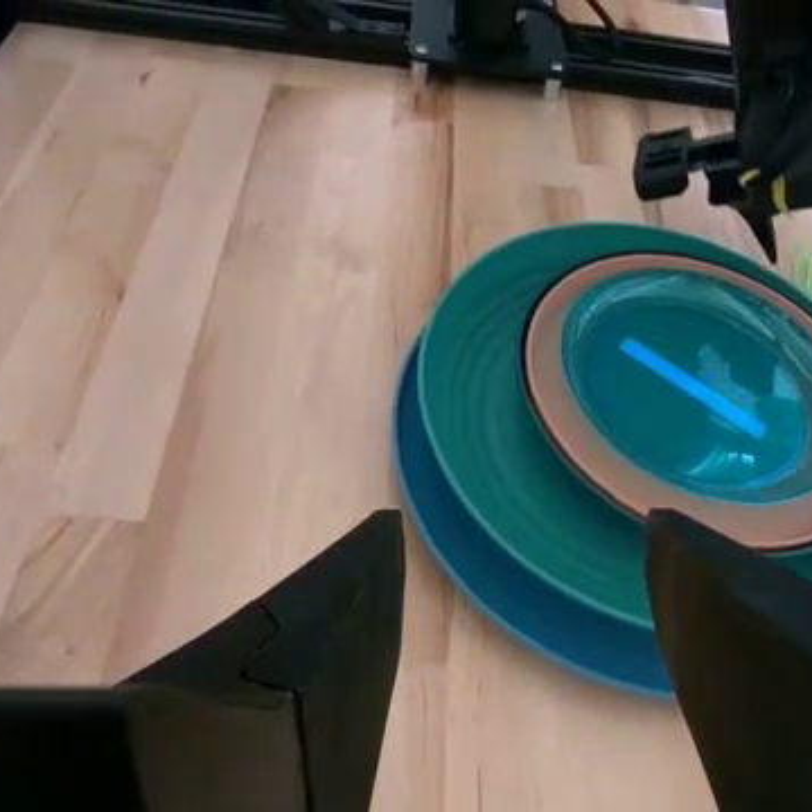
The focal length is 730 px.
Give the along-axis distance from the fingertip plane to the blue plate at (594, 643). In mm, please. About 152 mm.
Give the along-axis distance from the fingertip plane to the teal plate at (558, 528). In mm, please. About 181 mm.
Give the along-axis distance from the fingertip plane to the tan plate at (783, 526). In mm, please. About 188 mm.
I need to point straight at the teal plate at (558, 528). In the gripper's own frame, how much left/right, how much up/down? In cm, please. Move 2.9 cm right and 10.3 cm down.
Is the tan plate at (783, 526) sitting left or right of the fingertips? Easy: right.
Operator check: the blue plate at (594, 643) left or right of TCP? The blue plate at (594, 643)? right.
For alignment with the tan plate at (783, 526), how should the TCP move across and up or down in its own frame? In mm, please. You'd move 130 mm right and 106 mm down.
